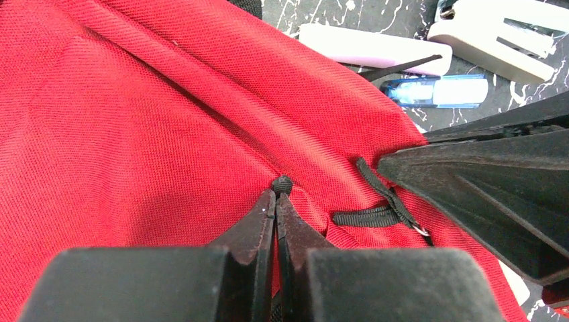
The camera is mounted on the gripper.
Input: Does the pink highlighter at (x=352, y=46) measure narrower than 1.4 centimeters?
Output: No
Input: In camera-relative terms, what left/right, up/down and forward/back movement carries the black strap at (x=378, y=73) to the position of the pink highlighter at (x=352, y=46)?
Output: Left by 2.2 centimeters, up by 1.6 centimeters, back by 1.0 centimeters
